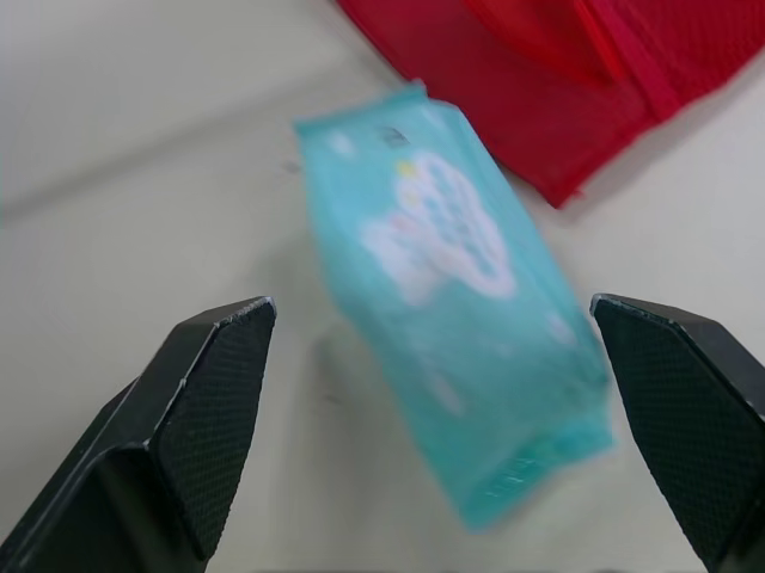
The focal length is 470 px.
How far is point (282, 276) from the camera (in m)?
0.119
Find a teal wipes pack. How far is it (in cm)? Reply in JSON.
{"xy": [448, 300], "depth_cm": 9.6}
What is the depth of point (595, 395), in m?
0.093
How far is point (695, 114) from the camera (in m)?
0.143
